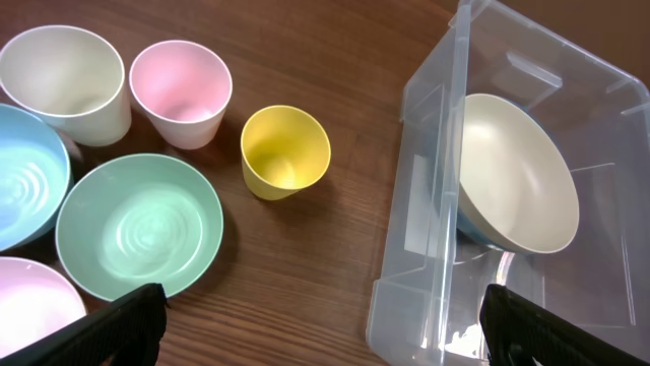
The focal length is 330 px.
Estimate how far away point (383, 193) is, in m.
0.392
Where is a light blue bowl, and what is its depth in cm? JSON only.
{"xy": [35, 162], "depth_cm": 28.6}
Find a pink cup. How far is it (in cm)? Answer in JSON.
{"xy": [181, 80], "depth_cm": 31.0}
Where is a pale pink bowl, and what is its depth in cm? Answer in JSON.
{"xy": [42, 304], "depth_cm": 26.0}
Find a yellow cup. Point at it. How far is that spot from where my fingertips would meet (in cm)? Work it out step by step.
Where the fingertips would meet: at (322, 300), depth ≈ 9.5 cm
Yellow cup: at (285, 142), depth ≈ 33.6 cm
Ahead = object depth − fingertip depth = 33.6 − 9.5 = 24.1 cm
Right of the fingertips ≈ -4.0 cm
Down from the fingertips ≈ -7.5 cm
Distance = √(ahead² + right² + down²) = √(24.1² + (-4.0)² + (-7.5)²) = 25.6 cm
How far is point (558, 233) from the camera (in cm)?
37.9
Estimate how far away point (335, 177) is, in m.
0.378
